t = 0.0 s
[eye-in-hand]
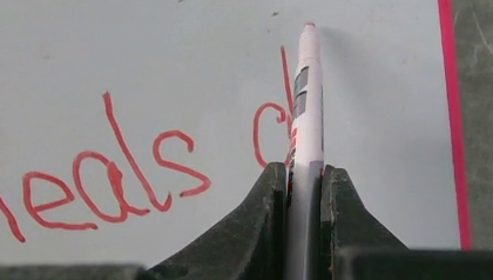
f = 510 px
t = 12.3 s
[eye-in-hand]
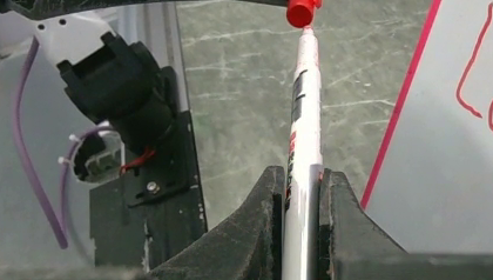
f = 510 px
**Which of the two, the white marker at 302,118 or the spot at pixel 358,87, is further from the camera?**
the spot at pixel 358,87

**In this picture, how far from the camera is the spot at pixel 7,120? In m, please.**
0.749 metres

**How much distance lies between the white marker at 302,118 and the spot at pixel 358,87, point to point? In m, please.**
0.435 metres

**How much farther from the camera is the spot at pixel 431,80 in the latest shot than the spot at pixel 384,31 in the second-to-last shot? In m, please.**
0.128 metres

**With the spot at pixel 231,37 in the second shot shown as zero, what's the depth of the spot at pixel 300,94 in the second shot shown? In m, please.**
-0.533 metres

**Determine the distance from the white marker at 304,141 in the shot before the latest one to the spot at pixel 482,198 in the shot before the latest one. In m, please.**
0.299 metres

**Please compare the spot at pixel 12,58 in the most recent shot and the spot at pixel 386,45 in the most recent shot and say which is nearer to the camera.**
the spot at pixel 386,45 in the most recent shot

